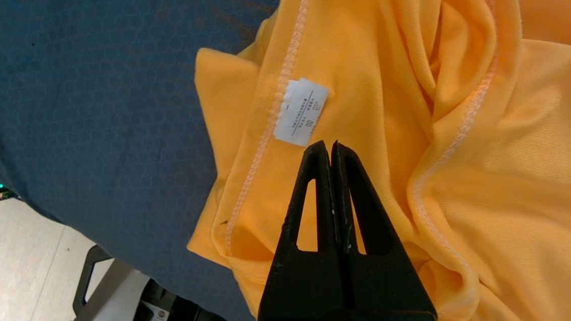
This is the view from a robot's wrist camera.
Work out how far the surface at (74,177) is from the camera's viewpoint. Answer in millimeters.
I'd say 238 millimeters.
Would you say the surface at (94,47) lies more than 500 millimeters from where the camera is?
no
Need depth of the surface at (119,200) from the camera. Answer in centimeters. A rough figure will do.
24 centimeters.
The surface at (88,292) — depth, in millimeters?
About 663 millimeters.
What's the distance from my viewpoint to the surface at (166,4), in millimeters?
Around 200 millimeters.
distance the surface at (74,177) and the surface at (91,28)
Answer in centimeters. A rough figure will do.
About 10 centimeters.
